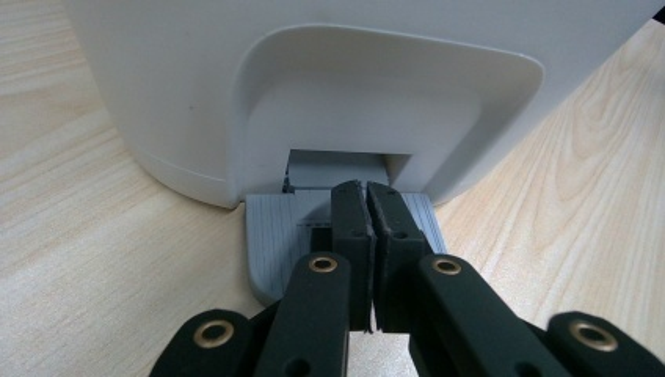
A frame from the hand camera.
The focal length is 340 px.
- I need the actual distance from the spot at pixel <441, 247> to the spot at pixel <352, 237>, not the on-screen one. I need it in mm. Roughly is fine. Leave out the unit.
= 37
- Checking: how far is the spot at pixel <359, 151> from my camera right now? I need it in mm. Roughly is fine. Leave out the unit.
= 108
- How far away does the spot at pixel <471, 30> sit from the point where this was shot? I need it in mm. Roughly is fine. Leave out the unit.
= 66
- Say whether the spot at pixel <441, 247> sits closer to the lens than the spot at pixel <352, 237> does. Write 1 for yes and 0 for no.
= 0
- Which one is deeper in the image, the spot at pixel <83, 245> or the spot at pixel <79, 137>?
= spot at pixel <79, 137>
